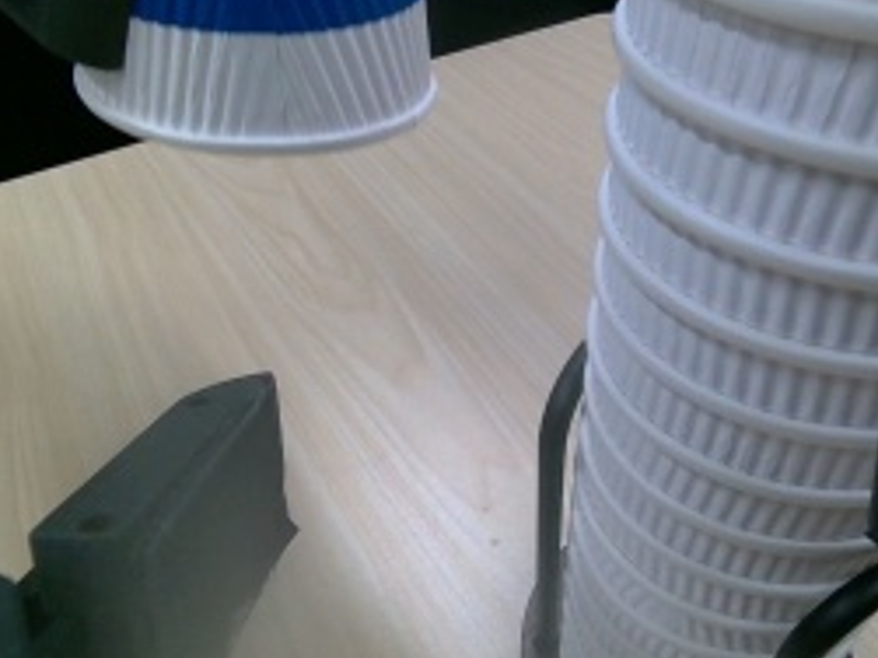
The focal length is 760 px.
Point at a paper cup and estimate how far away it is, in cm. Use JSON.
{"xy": [278, 54], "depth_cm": 14.0}
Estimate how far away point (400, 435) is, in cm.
32.6
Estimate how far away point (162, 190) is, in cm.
46.2
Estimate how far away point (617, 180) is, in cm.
12.3
